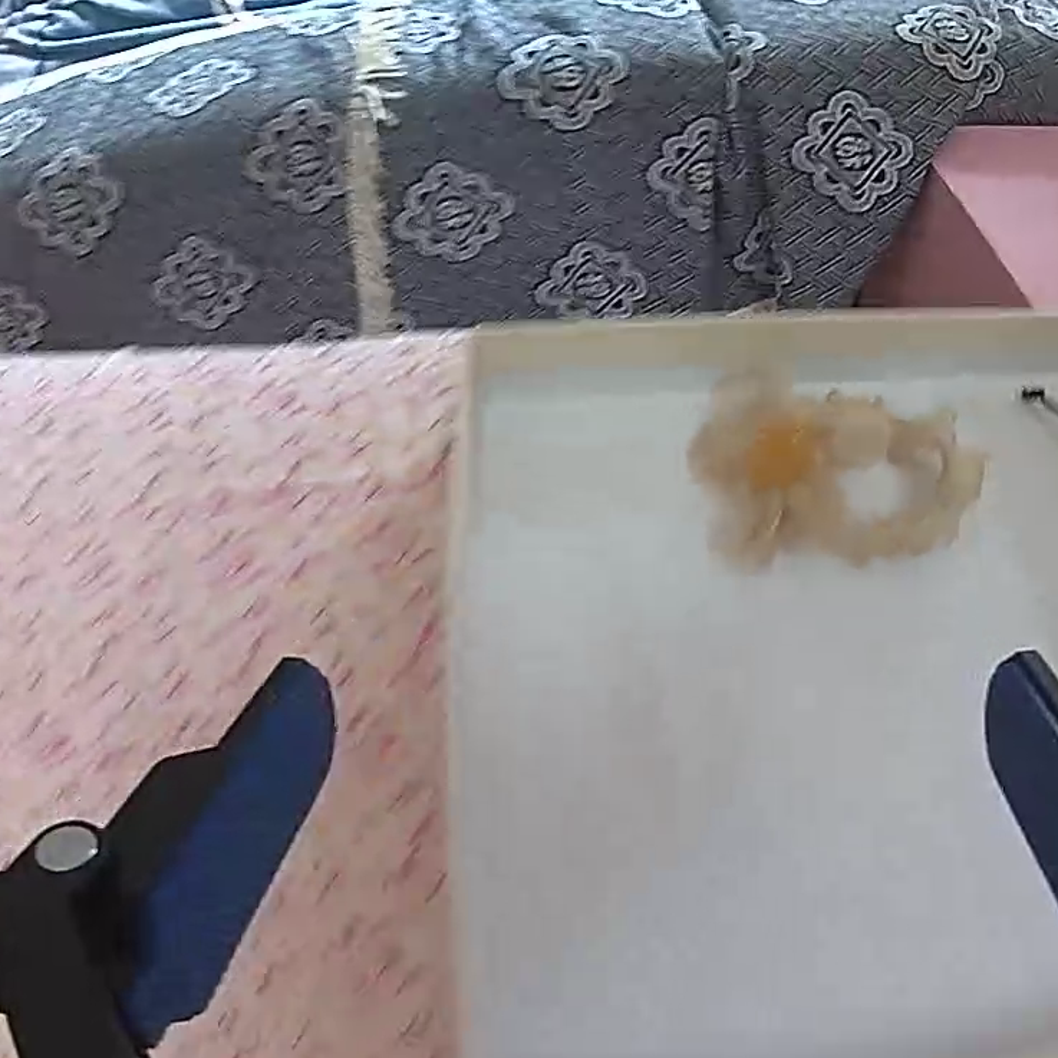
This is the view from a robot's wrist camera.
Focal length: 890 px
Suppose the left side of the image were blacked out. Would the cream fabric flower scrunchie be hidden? no
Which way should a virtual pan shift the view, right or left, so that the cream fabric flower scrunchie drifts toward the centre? right
